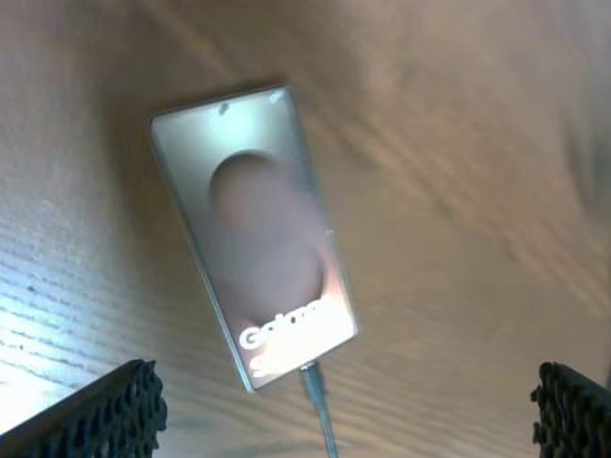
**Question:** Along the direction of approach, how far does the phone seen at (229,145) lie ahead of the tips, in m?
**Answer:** ~0.152 m.

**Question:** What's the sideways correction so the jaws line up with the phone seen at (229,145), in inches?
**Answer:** 2.7 in to the left.

